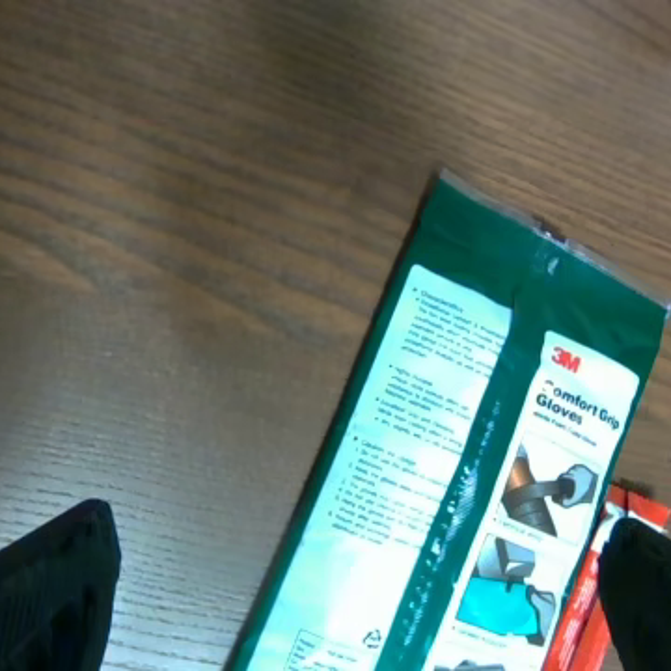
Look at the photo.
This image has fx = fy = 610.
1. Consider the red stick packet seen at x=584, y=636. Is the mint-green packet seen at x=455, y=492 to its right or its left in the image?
Left.
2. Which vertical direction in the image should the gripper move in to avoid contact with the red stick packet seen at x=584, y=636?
Up.
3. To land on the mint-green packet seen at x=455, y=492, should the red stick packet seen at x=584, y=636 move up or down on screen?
Up.
